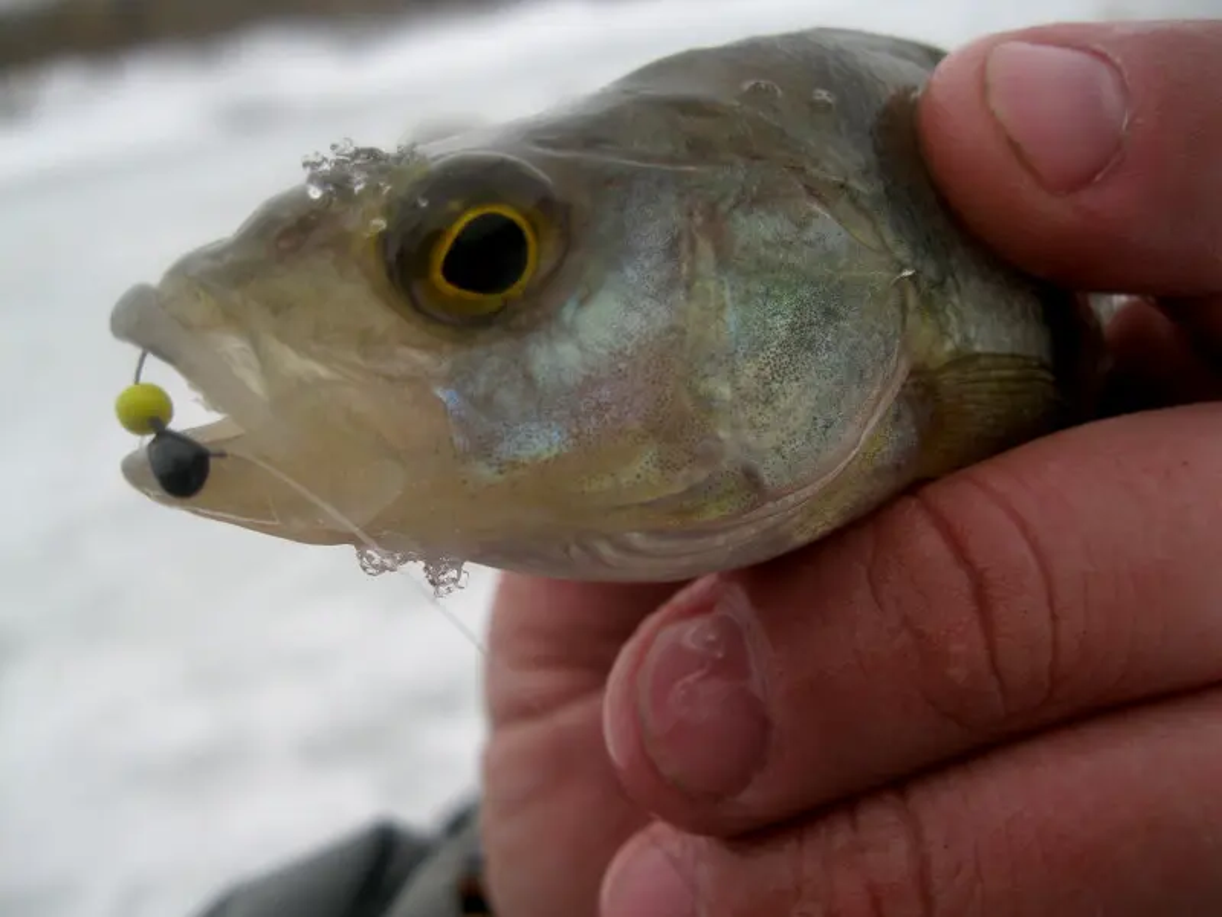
Quick check: width of the fish at pixel 616,327?
(A) 3.5 cm (B) 5.3 cm
(A) 3.5 cm
i need the depth for the fishing jig at pixel 165,442
(A) 11.3 cm (B) 35.5 cm (C) 6.4 cm (D) 20.0 cm
(A) 11.3 cm
Find the depth of the fish at pixel 616,327.
(A) 11.7 cm (B) 4.8 cm (C) 3.1 cm (D) 7.5 cm
(A) 11.7 cm
